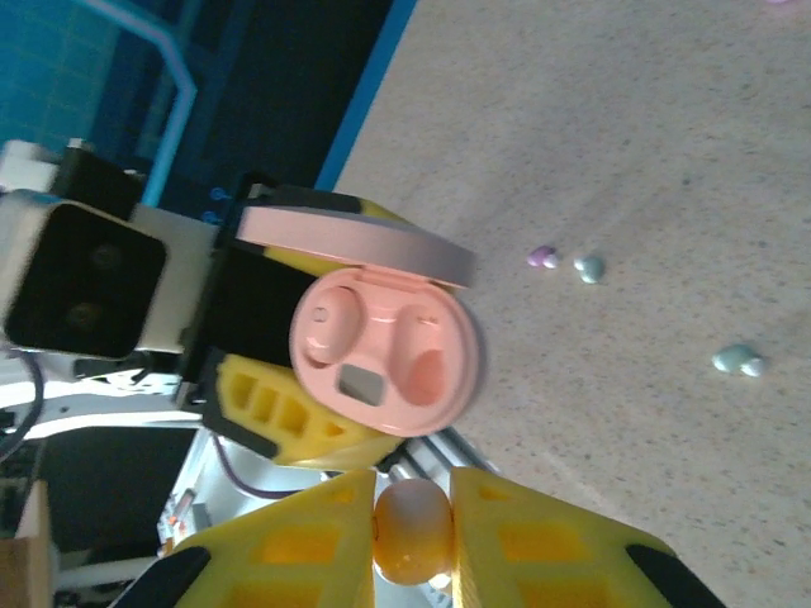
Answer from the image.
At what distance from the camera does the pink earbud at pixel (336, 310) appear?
It's 13.2 cm away.
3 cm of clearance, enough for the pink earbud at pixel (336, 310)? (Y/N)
Y.
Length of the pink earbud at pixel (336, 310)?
Around 2.1 cm, longest side.
